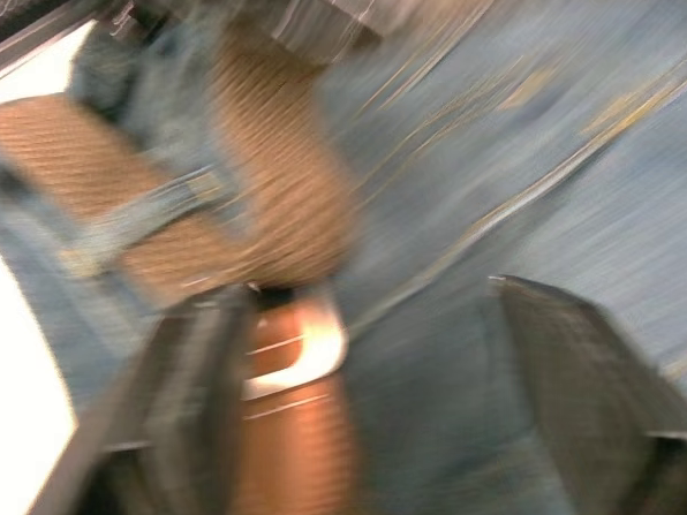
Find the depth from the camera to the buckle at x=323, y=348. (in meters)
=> about 0.108 m
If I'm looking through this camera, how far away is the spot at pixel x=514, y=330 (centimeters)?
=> about 9.1 cm
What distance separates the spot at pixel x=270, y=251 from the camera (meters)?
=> about 0.099 m
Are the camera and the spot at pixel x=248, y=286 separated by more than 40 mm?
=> yes
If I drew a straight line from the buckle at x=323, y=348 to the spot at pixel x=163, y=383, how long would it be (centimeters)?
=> about 5.0 cm
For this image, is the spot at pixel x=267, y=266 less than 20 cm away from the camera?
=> yes
